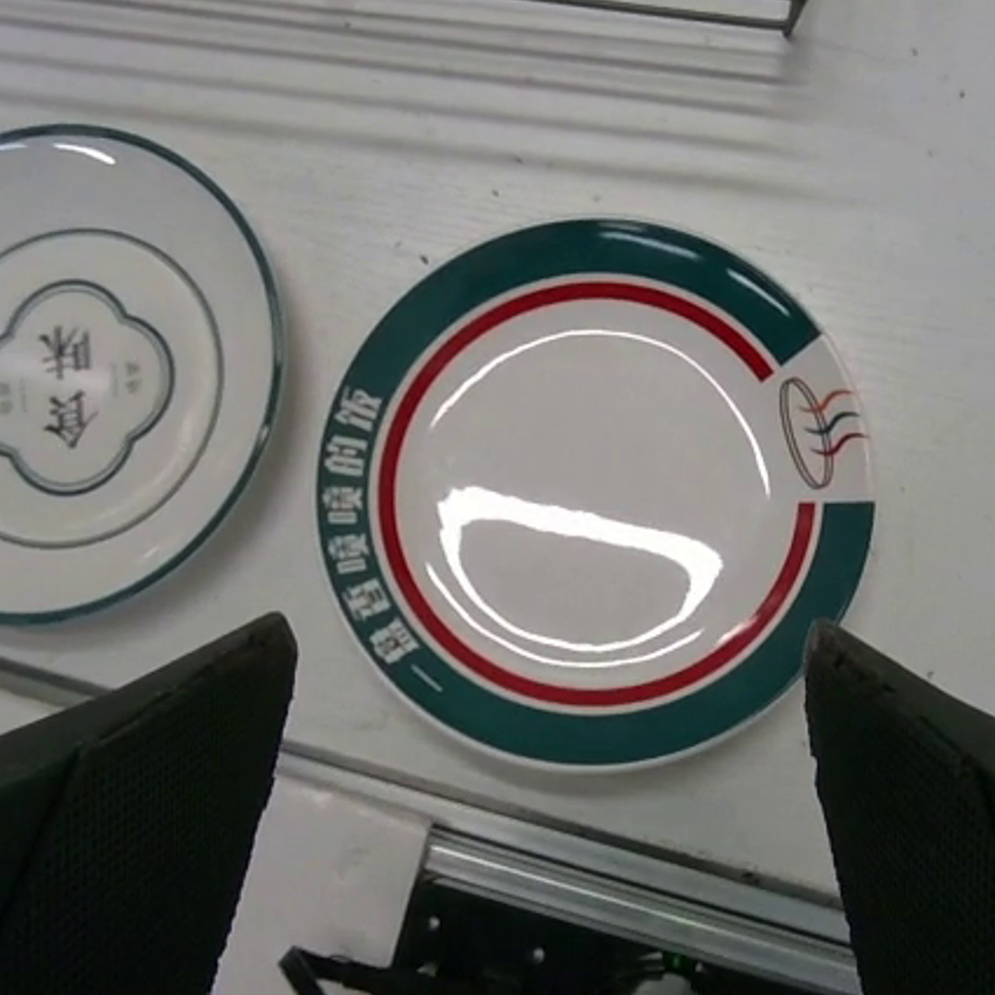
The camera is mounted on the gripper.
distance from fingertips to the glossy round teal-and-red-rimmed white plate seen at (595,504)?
20 cm

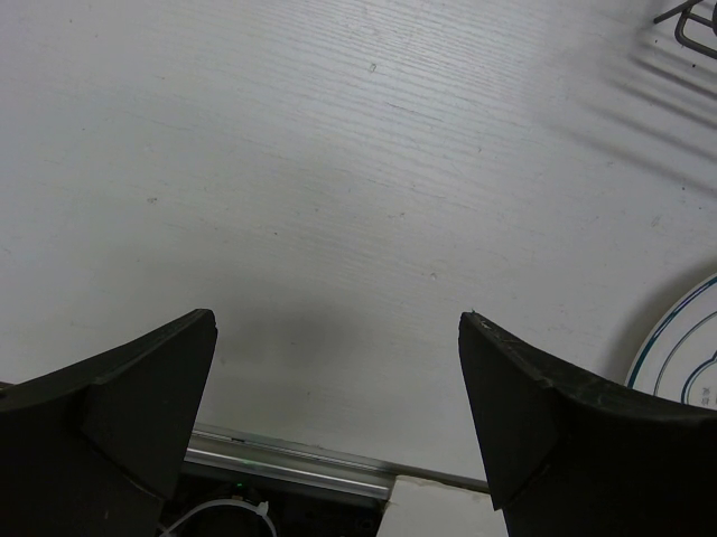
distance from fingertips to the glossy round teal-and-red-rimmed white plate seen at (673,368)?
27 cm

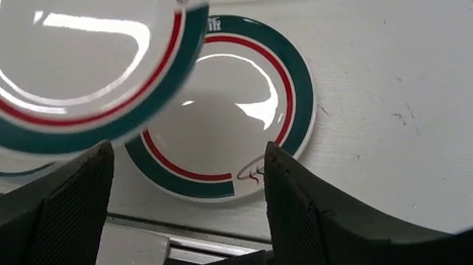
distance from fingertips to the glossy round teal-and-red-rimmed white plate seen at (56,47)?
17 cm

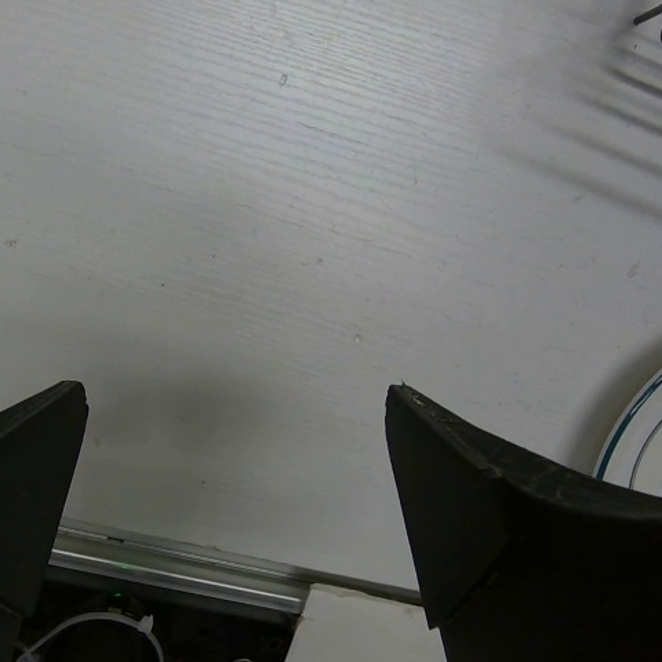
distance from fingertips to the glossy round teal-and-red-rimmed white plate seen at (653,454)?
27 cm

